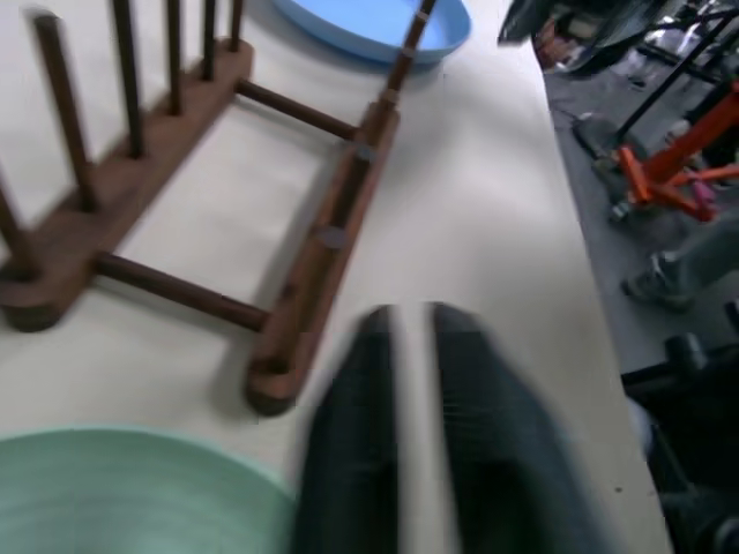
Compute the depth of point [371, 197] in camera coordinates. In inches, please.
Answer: The camera is 10.1 in from point [371, 197].
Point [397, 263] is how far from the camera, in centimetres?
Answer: 24.1 cm.
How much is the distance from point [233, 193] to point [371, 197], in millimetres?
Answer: Roughly 74 mm.
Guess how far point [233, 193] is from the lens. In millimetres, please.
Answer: The camera is 234 mm from point [233, 193].
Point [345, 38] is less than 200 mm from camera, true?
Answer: nope
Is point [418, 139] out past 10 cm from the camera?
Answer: yep
